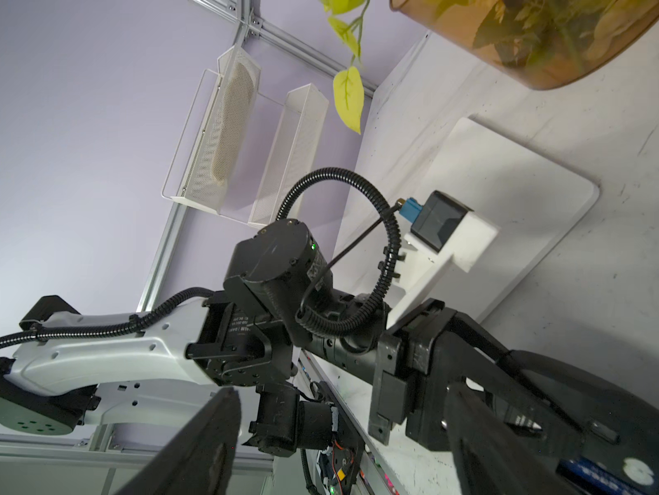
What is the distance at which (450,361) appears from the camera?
16.1 centimetres

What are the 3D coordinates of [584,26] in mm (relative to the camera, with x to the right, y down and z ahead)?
(192, -155, 198)

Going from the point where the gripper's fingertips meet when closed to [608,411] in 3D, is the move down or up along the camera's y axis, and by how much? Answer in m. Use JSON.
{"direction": "down", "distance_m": 0.026}

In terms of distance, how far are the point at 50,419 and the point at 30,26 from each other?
0.75 metres

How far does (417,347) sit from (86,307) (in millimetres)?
750

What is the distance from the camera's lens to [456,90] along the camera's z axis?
41.0 centimetres

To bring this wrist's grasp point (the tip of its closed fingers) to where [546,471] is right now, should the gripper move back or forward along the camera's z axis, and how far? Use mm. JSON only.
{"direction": "back", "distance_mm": 37}

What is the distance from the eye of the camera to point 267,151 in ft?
2.41

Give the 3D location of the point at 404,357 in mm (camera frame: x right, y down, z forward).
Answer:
(46, 62, 169)

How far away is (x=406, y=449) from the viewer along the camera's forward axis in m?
0.31

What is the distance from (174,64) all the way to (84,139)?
0.26 m

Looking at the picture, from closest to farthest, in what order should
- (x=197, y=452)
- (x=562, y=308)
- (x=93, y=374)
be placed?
(x=197, y=452), (x=562, y=308), (x=93, y=374)

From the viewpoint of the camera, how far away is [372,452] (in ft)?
1.22

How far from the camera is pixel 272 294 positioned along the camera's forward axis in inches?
7.16

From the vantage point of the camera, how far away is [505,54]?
9.28 inches

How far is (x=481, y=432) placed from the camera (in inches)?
2.80

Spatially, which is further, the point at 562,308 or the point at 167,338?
the point at 167,338

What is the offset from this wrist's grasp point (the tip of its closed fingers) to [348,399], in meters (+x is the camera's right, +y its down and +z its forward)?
(0.029, 0.186, 0.368)

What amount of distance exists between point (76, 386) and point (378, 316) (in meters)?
0.30

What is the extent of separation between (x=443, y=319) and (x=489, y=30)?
21.7 centimetres

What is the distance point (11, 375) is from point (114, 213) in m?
0.46

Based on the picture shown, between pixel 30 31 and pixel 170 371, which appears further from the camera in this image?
pixel 30 31

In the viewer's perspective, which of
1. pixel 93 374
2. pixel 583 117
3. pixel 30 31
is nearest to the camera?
pixel 583 117

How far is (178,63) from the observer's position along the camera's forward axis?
2.213 ft

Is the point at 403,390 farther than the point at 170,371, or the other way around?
the point at 170,371

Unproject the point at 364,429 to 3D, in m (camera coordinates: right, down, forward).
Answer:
(0.051, 0.242, 0.401)

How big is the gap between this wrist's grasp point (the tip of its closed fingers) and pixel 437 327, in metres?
0.11
